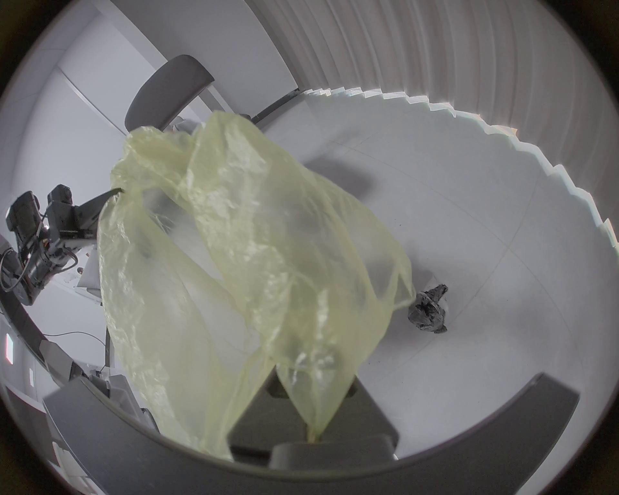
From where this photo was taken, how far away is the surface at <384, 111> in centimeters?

85.2 centimeters

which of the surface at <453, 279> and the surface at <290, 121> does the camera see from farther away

the surface at <290, 121>

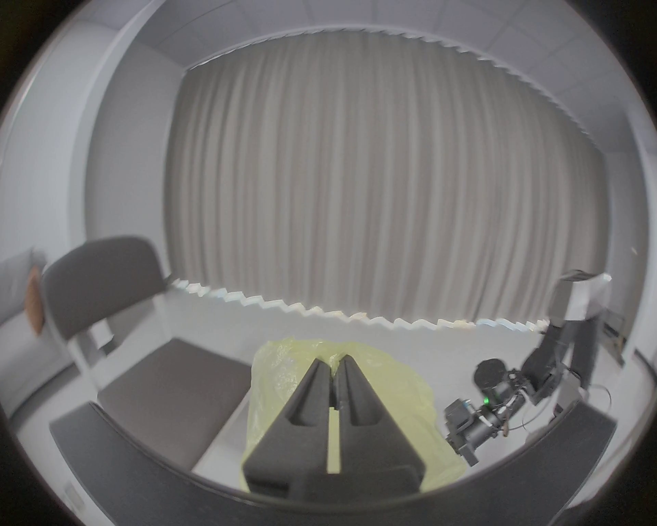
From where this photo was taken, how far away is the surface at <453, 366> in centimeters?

93.9 centimeters

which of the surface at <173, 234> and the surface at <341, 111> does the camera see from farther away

the surface at <173, 234>

